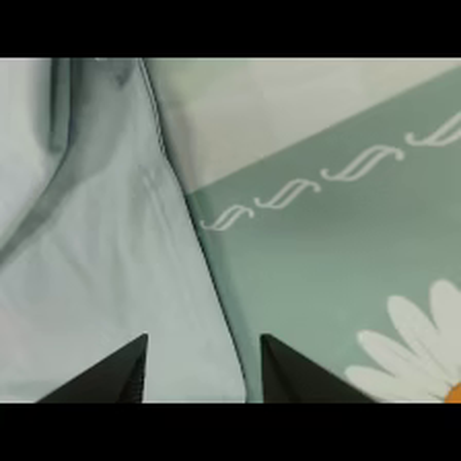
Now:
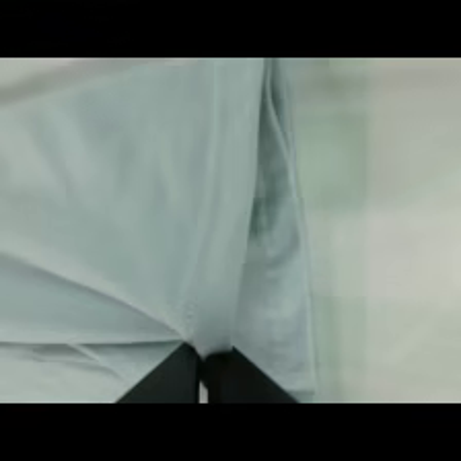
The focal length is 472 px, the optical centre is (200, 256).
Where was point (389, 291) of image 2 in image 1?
out of view
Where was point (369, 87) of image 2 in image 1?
out of view
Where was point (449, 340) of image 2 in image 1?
out of view
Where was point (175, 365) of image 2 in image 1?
on the gripper
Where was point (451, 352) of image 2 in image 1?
out of view
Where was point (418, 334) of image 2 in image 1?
out of view
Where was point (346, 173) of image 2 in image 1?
out of view
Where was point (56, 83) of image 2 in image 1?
out of view
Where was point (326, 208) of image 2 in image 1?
out of view
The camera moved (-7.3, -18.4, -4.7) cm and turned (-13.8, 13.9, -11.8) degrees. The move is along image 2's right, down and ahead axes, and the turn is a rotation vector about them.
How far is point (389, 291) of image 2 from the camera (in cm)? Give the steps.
In image 1: out of view, so can't triangulate
Depth by eye: about 20.4 cm
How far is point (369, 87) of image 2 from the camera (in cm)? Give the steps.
In image 1: out of view, so can't triangulate
Depth by eye: about 17.7 cm
